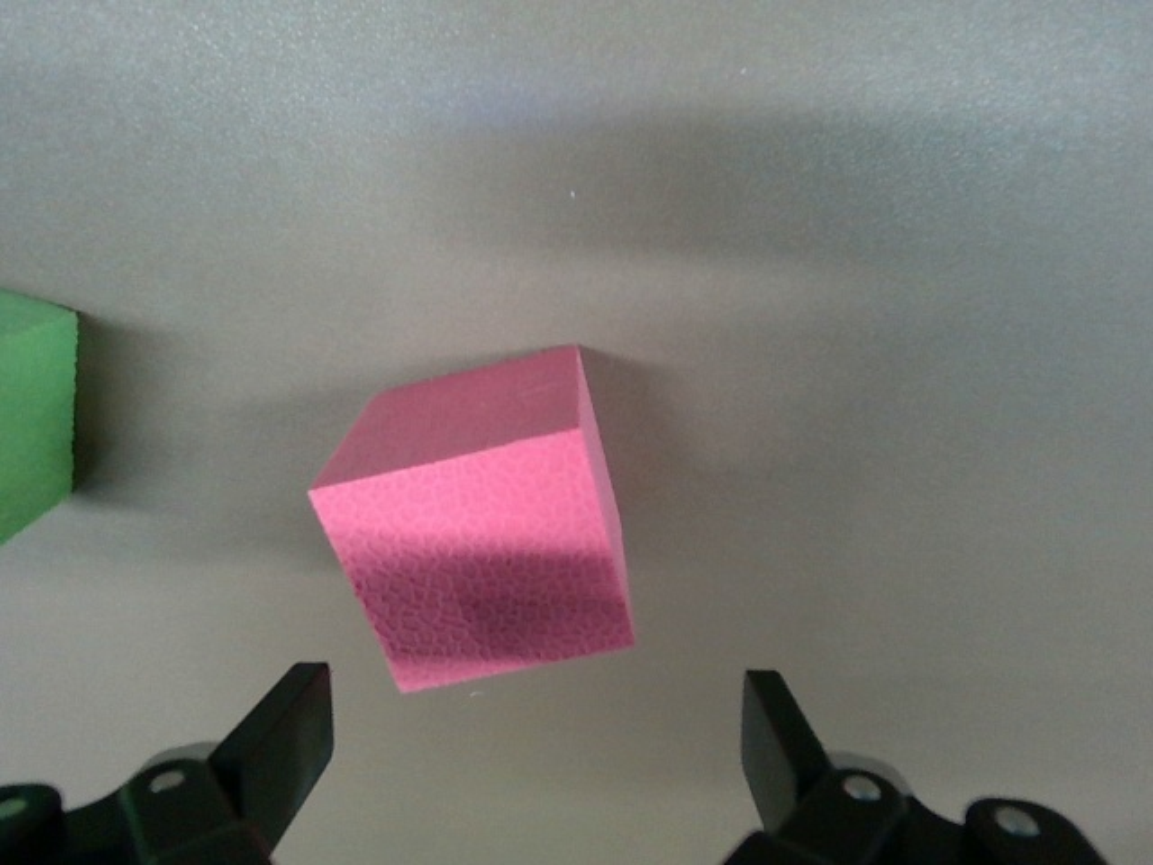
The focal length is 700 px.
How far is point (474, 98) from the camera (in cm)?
16.9
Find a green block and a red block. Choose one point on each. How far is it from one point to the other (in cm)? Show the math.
Green block: pixel (31, 413), depth ≈ 18.0 cm
Red block: pixel (485, 519), depth ≈ 15.2 cm
Gap in the image plane ≈ 12.4 cm
Depth gap = 18.0 - 15.2 = 2.8 cm
Straight-line distance = sqrt(gap in the image plane^2 + depth gap^2) = sqrt(12.4^2 + 2.8^2) = 12.7 cm
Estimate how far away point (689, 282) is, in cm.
19.1
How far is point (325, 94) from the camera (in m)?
0.17
